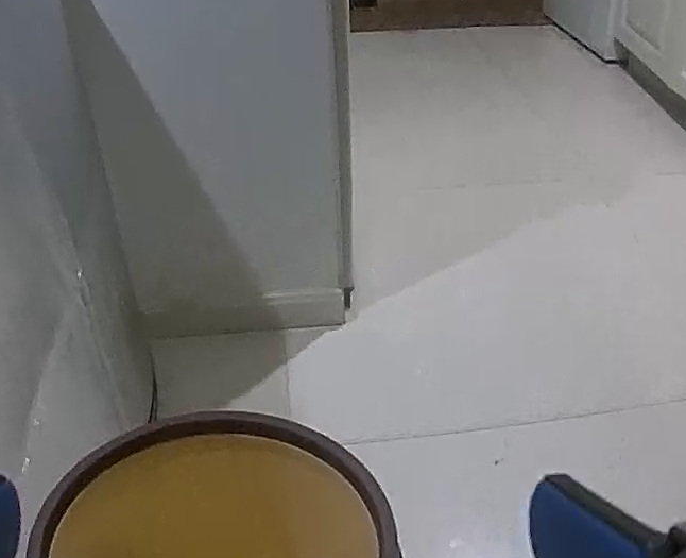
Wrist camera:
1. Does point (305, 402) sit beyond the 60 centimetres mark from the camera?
yes
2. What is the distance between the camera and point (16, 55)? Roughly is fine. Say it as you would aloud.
eighty-one centimetres
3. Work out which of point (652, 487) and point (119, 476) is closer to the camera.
point (119, 476)
